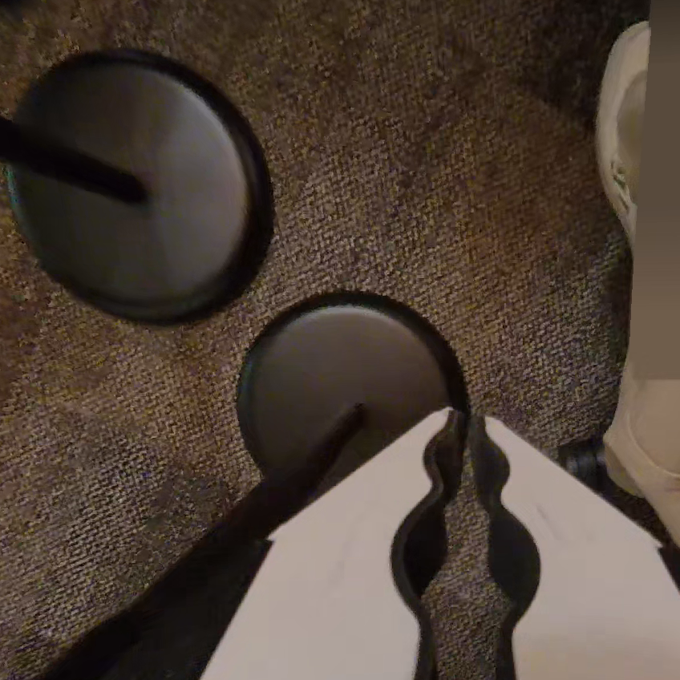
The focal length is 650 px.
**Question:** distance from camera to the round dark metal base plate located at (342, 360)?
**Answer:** around 69.5 cm

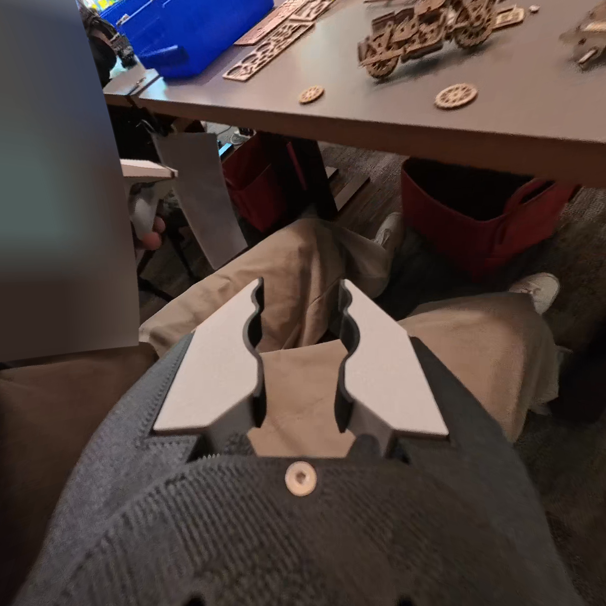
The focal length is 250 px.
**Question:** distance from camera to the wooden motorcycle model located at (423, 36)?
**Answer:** around 25.3 cm

